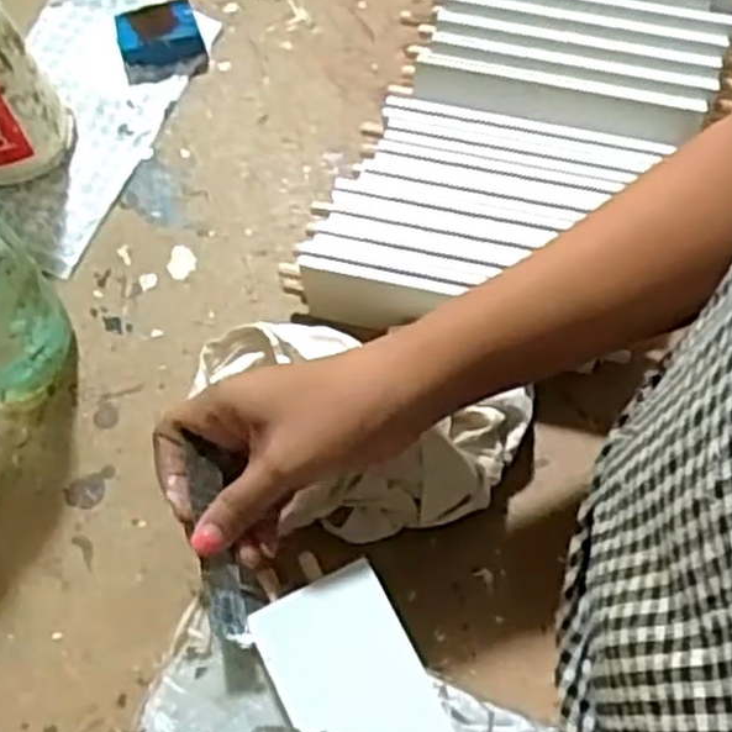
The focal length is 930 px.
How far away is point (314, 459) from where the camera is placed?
1.348ft

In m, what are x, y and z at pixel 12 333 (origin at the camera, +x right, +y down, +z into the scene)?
(-0.198, -0.018, 0.529)

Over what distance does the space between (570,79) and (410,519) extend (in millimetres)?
292

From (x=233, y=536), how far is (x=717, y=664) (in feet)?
0.745

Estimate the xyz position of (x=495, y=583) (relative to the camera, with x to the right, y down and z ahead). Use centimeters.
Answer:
(7.2, 12.1, 51.5)

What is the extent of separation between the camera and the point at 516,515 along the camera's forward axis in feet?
1.740

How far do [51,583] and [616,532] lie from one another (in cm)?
33.2

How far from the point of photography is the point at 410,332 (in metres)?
0.422

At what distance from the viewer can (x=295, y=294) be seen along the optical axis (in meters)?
0.583

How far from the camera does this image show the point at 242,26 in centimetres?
71.1

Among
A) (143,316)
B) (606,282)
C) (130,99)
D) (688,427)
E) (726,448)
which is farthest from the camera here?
(130,99)

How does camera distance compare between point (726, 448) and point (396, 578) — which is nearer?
point (726, 448)

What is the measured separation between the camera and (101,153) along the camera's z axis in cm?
65.8

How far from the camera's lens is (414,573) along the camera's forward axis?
1.700 ft

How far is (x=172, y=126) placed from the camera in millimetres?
665

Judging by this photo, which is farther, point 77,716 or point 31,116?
point 31,116

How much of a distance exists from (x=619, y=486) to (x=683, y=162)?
152 mm

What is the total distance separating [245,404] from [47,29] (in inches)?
16.93

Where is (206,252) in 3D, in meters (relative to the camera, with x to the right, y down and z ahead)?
(-0.104, -0.074, 0.620)

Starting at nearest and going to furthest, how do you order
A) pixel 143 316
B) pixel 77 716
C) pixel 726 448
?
pixel 726 448, pixel 77 716, pixel 143 316

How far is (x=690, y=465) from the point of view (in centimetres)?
29.0

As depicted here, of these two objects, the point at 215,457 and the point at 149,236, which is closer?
the point at 215,457

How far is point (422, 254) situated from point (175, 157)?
0.718 feet
